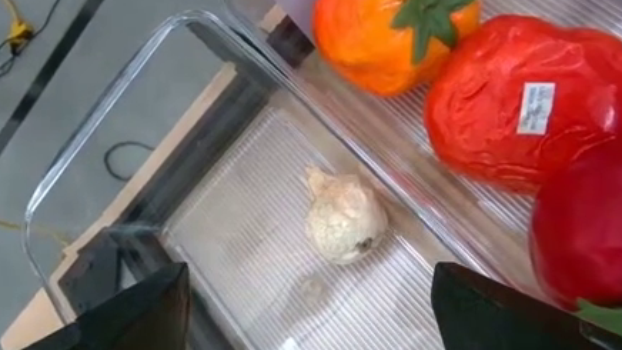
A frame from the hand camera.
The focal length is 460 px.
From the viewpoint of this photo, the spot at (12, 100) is 1.69 m away.
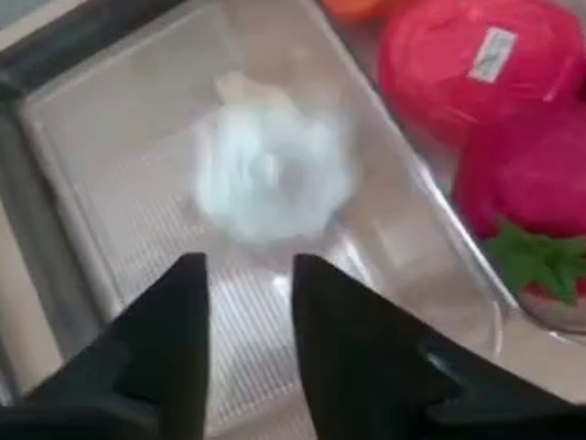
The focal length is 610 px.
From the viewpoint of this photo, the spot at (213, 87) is 0.32 m away.
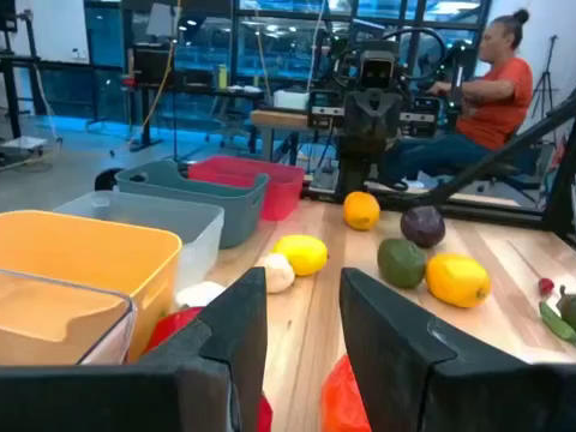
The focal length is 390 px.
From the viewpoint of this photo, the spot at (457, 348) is 0.06 m away.
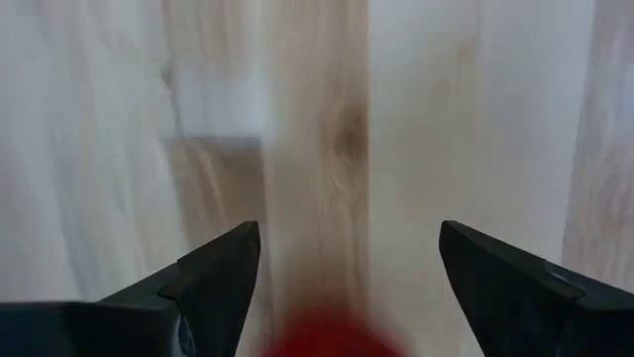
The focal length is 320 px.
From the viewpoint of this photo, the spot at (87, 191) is 0.14 m away.
